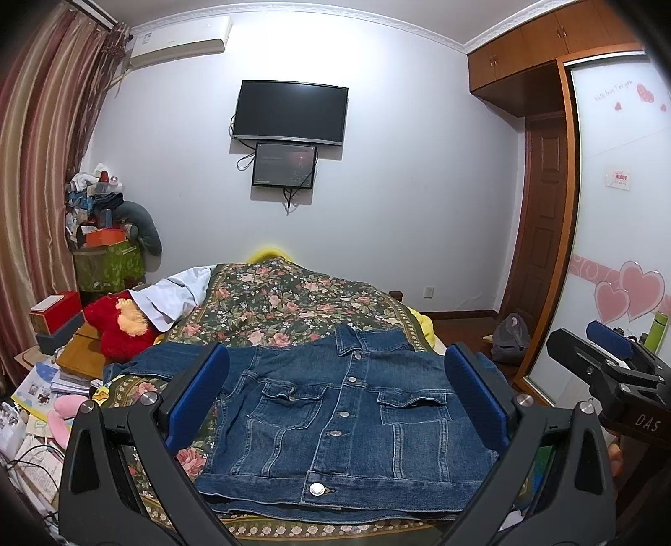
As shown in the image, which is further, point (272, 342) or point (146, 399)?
point (272, 342)

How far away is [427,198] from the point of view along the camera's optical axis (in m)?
1.83

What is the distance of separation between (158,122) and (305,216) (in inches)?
53.29

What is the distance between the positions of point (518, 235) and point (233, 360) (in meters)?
2.46

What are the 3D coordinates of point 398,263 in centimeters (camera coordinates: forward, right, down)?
(195.9, 48.2, -4.9)

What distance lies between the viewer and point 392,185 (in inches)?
69.52

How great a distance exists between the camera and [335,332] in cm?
64.0

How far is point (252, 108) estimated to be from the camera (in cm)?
138.5

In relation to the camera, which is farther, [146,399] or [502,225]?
[502,225]

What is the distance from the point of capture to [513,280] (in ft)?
6.58

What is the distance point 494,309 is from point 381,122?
2064 mm

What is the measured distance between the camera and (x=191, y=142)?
142.3 centimetres

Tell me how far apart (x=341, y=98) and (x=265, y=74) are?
57.5cm

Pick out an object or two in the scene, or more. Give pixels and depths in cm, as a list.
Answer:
- floral bedspread (294, 297): 94.9 cm
- denim jacket (348, 416): 39.3 cm

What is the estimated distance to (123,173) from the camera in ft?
4.43

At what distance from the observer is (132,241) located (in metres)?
1.36

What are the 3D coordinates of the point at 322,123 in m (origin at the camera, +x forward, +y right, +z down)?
(1.496, -0.086, -0.957)

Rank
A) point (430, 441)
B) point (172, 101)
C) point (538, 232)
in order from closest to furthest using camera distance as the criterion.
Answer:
point (430, 441)
point (172, 101)
point (538, 232)
